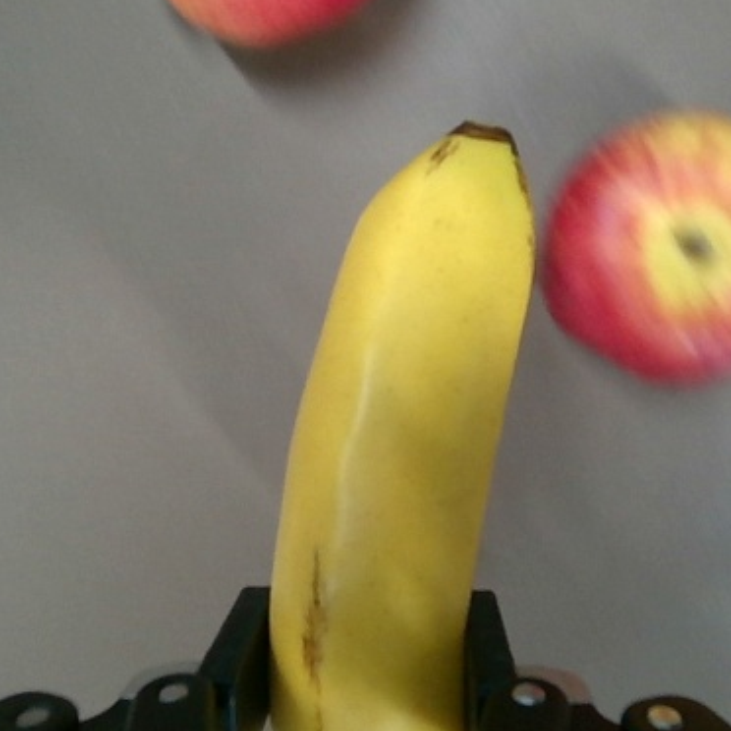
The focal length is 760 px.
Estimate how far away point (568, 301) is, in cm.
20.4
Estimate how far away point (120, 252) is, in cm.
27.4
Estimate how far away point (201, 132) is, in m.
0.262
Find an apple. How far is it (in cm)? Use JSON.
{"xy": [680, 258], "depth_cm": 19.3}
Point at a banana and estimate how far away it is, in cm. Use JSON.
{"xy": [405, 392], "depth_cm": 13.2}
